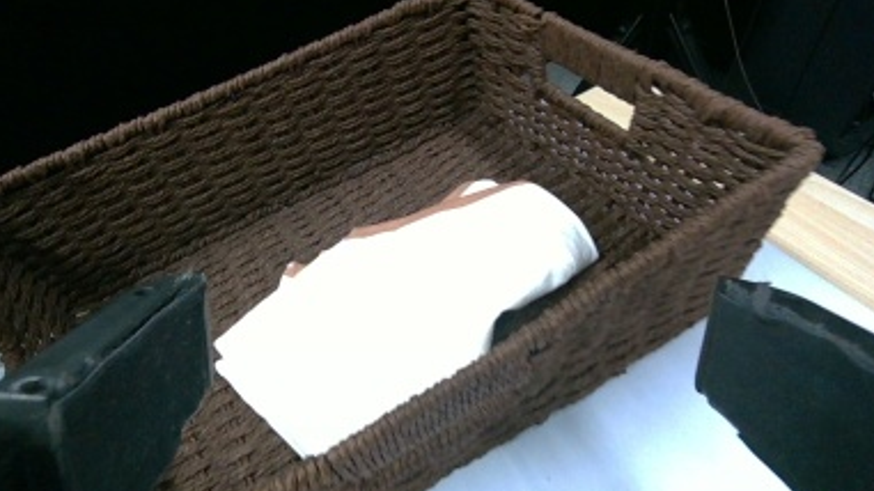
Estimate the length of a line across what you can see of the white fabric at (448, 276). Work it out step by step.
Physical size ≈ 23.4 cm
Endpoints: (245, 398), (564, 207)
Size in the image = √((564 − 245)² + (398 − 207)²) = 372 px
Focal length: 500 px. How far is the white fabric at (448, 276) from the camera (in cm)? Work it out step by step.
Depth = focal length × physical size / size in the image = 500 × 23.4 / 372 = 31.5 cm
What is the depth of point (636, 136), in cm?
28.5
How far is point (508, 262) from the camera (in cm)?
31.0
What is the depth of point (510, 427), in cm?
25.9
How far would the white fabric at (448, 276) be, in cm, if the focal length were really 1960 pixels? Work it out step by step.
Depth = focal length × physical size / size in the image = 1960 × 23.4 / 372 = 123.3 cm
